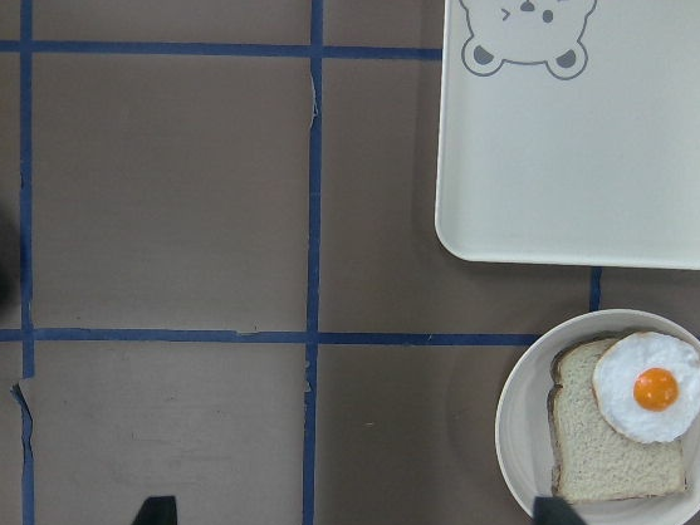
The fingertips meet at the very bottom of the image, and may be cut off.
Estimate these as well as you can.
<question>Check whether the fried egg lies right of the TCP.</question>
<answer>yep</answer>
<question>How far does the plate at (630, 523) lie from the point of view of this shot in millimeters?</question>
<answer>about 488 mm</answer>
<question>To aim at the plate at (630, 523), where should the TCP go, across and up or down in millimeters?</question>
<answer>right 258 mm, down 164 mm</answer>
<question>How far left or right should I steer the arm to line up with the bread in millimeters?</question>
<answer>right 230 mm</answer>
<question>From the fingertips, how far forward (along the gripper axis) is the fried egg in millimeters?</question>
<answer>about 309 mm</answer>
<question>The bread: still ahead of the fingertips after they advance 200 mm in the direction they face?</question>
<answer>yep</answer>
